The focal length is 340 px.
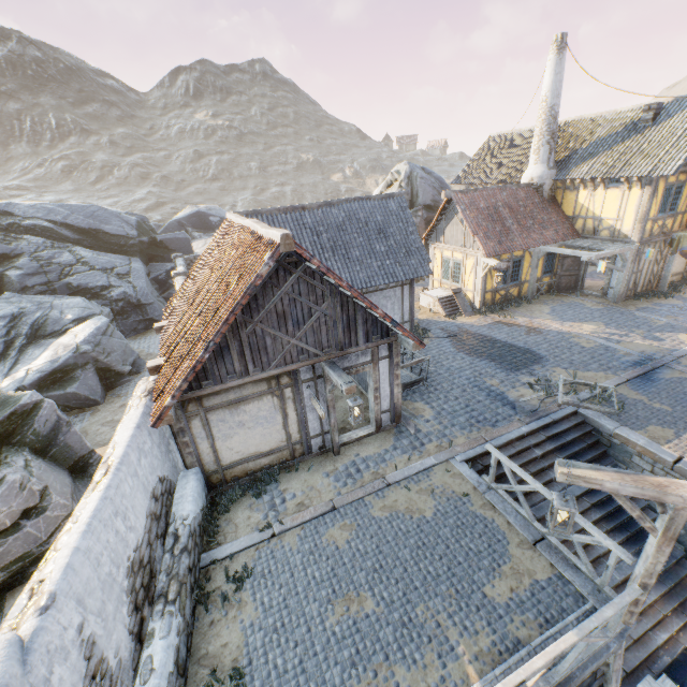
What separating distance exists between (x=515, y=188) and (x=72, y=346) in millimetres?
21896

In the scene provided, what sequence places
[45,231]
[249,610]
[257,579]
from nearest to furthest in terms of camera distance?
1. [249,610]
2. [257,579]
3. [45,231]

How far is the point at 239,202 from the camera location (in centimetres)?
5650

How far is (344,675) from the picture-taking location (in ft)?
17.3

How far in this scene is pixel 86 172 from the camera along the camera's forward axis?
5894 cm

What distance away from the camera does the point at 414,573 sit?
6523mm

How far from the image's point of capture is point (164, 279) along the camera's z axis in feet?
76.2

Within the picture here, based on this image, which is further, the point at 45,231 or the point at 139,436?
the point at 45,231

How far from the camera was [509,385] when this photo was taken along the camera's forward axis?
11.8 metres

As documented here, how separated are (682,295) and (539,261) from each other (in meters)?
7.20

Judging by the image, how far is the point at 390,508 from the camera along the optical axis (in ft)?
25.7

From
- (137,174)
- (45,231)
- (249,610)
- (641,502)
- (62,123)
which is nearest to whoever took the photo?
(249,610)

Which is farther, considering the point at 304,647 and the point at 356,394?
the point at 356,394

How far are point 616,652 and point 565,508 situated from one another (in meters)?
3.39

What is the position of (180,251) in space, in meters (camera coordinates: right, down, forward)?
(-11.84, -6.68, 25.00)

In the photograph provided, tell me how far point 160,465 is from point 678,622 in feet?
39.9

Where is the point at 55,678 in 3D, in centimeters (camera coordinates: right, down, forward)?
(-295, 344, 352)

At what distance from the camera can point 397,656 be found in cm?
543

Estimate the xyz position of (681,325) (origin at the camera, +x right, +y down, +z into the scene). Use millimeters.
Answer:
(14435, -757, 14688)

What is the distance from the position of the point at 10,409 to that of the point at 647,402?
17350mm

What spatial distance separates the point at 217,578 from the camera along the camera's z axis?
22.2 ft

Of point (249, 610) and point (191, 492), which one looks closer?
point (249, 610)

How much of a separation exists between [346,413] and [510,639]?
21.8 feet
